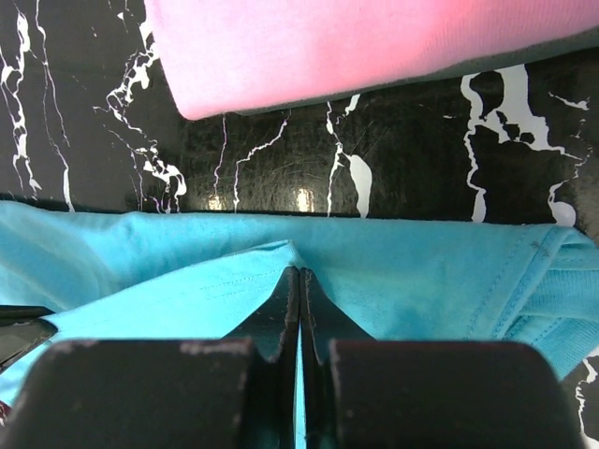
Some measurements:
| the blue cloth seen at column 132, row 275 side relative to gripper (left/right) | left |
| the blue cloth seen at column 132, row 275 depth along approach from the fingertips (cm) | 3.7 |
